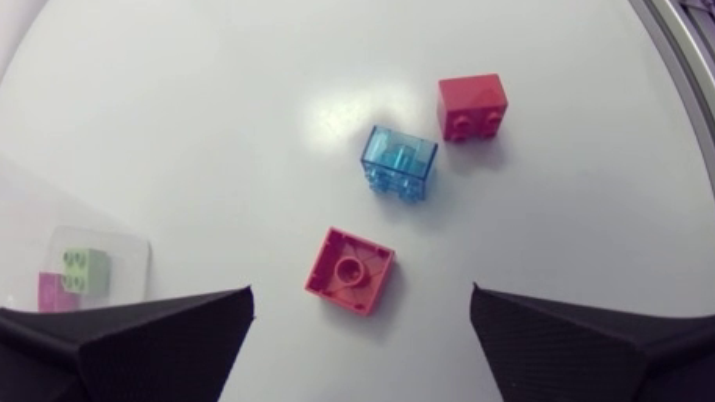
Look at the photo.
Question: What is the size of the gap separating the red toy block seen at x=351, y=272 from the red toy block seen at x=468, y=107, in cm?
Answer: 6.4

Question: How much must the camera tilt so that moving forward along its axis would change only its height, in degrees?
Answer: 19

